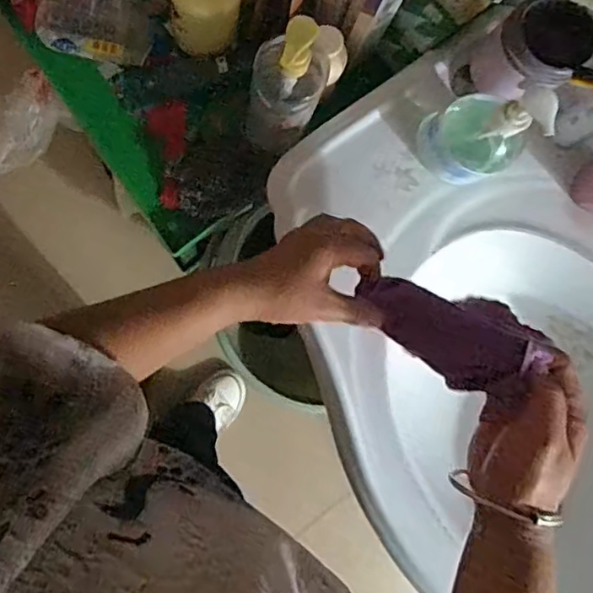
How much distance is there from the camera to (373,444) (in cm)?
64.9

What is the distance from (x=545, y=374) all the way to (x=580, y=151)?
1.162 feet

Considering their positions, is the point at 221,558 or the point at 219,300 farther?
the point at 219,300

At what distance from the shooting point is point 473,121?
1.958 ft

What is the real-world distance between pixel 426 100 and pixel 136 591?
0.569 m

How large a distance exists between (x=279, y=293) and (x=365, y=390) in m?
0.242

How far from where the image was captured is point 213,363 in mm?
1247

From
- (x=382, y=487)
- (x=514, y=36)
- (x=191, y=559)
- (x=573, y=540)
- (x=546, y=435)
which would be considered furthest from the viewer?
(x=573, y=540)

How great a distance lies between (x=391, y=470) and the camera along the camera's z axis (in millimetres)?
647

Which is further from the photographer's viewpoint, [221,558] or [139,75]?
[139,75]

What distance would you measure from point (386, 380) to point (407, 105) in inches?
11.96

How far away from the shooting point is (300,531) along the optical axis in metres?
1.525

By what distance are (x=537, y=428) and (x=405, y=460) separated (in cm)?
24.5

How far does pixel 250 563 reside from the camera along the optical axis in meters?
0.340

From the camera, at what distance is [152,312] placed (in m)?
0.425

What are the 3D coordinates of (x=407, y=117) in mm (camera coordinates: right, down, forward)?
(123, -208, 647)

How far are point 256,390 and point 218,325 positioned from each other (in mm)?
1149

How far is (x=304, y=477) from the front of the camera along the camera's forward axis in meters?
1.547

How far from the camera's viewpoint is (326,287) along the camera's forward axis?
45.4 cm

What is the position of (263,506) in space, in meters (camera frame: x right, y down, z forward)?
(-0.101, 0.491, 1.550)

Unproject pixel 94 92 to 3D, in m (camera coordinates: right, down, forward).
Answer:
(-0.271, -0.271, 0.689)

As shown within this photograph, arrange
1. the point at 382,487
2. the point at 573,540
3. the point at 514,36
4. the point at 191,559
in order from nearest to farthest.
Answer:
the point at 191,559
the point at 514,36
the point at 382,487
the point at 573,540

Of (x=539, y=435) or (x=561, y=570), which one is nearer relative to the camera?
(x=539, y=435)
